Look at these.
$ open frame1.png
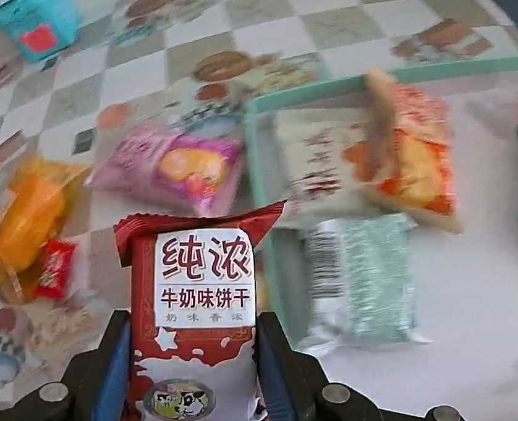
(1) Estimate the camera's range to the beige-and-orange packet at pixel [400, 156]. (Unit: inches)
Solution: 7.8
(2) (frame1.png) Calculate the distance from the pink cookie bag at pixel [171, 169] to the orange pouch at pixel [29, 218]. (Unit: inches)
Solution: 4.4
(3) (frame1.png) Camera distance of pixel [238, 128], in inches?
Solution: 11.0
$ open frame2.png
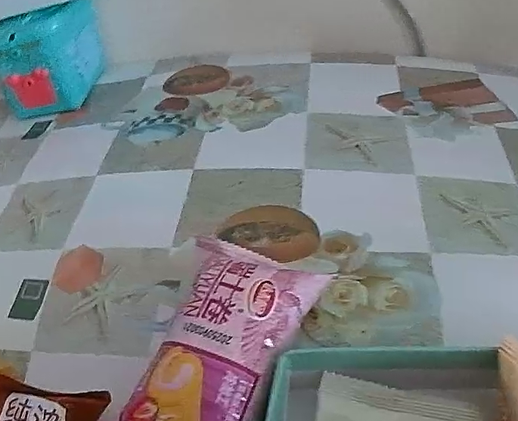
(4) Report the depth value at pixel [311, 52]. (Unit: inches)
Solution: 15.0
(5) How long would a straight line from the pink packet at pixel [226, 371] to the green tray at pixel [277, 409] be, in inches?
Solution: 0.9
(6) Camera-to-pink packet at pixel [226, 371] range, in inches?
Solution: 6.1
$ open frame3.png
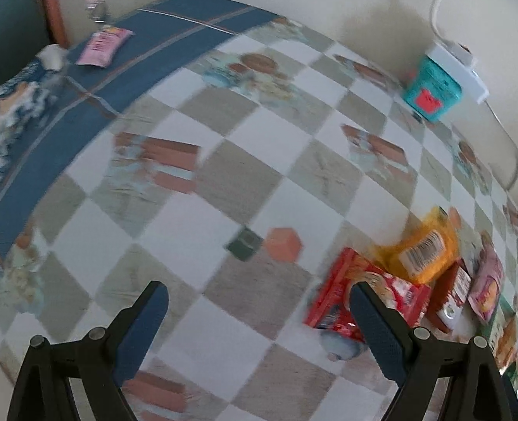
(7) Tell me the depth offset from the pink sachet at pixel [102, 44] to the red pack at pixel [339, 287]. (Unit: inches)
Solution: -2.2
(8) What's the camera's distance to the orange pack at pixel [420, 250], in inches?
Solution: 6.6
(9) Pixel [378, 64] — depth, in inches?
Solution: 13.5
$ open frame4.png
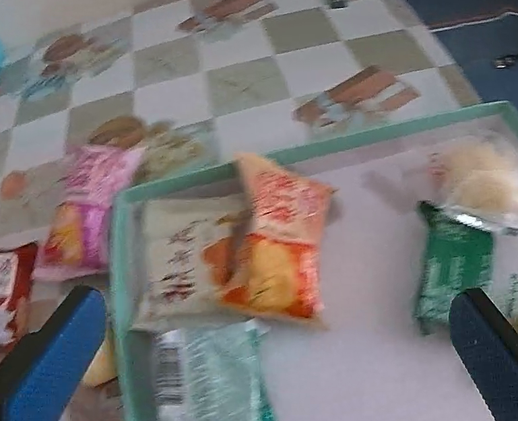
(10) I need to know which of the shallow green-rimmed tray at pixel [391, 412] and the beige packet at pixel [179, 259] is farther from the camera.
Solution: beige packet
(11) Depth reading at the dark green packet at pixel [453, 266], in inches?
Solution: 8.5
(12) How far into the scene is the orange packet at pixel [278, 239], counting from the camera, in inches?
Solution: 8.9
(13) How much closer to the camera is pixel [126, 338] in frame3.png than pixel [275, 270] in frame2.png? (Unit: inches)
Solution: 4.9
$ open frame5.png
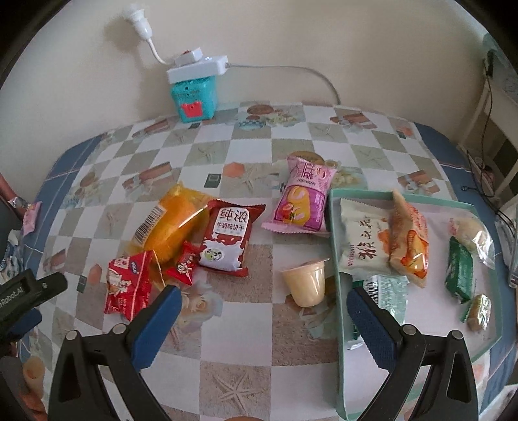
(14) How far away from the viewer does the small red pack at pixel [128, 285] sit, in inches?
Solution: 5.9
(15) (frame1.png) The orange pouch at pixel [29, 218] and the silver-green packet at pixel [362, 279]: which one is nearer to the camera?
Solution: silver-green packet
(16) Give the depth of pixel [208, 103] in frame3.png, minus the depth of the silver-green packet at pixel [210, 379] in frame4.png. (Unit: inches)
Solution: 1.4
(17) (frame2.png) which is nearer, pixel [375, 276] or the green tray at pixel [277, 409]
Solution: green tray at pixel [277, 409]
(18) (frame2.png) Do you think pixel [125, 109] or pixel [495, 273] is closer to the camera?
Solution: pixel [495, 273]
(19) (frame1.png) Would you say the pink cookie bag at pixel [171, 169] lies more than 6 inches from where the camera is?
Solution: yep
